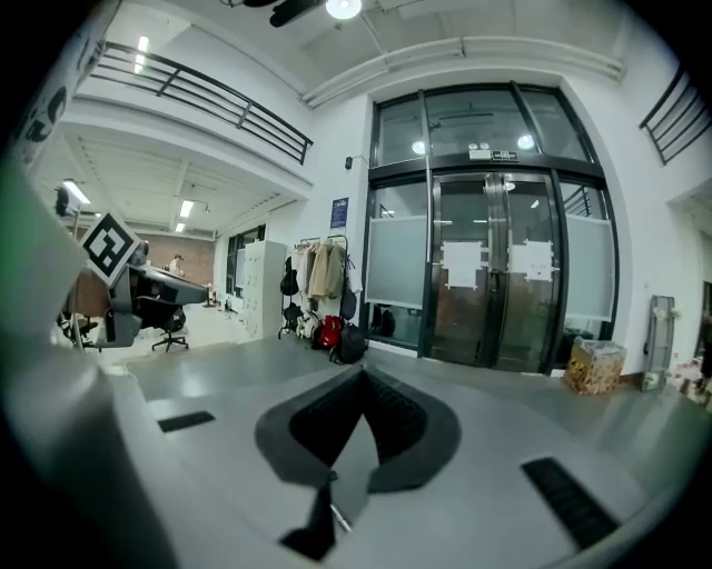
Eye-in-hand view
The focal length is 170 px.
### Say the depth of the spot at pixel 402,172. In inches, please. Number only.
85.1

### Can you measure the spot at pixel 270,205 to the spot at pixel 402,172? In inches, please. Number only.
111.5

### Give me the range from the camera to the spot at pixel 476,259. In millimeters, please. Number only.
1788

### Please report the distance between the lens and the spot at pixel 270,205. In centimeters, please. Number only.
327.6

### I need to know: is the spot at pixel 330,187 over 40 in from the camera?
yes

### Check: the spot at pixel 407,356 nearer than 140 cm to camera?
no

